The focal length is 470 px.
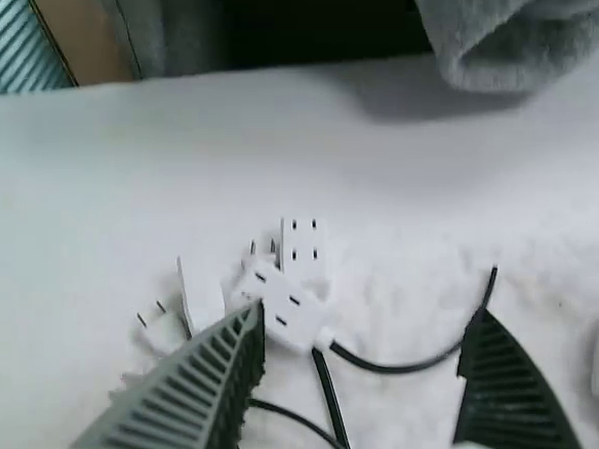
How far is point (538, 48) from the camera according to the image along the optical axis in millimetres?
320

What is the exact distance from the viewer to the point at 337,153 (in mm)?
322

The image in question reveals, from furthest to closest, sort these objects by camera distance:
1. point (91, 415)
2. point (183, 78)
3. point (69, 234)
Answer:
point (183, 78), point (69, 234), point (91, 415)

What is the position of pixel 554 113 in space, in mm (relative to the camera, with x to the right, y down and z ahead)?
(175, -77, 328)

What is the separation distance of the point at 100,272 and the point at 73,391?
7.1 cm

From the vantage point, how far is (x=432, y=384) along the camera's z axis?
22.2 cm

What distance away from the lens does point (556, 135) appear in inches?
12.38

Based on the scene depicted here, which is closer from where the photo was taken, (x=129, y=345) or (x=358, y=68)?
(x=129, y=345)

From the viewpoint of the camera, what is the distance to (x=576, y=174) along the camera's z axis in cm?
29.3

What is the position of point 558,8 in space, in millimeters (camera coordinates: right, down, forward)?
(162, -136, 298)

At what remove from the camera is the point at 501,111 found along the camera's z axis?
0.333 metres

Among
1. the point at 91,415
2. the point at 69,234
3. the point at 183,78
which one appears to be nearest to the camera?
the point at 91,415

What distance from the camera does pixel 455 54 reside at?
0.311 meters

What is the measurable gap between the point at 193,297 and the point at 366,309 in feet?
0.299

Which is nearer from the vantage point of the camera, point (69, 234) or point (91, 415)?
point (91, 415)

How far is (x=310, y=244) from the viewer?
257 millimetres

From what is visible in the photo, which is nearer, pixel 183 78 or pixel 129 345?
pixel 129 345

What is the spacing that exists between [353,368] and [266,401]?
0.148ft

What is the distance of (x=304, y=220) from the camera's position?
0.876 ft

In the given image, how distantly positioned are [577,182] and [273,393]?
219 mm

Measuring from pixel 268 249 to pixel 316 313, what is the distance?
69 millimetres

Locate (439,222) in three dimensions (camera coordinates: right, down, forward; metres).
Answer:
(0.083, -0.001, 0.281)

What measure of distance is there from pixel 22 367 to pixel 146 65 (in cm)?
28.7
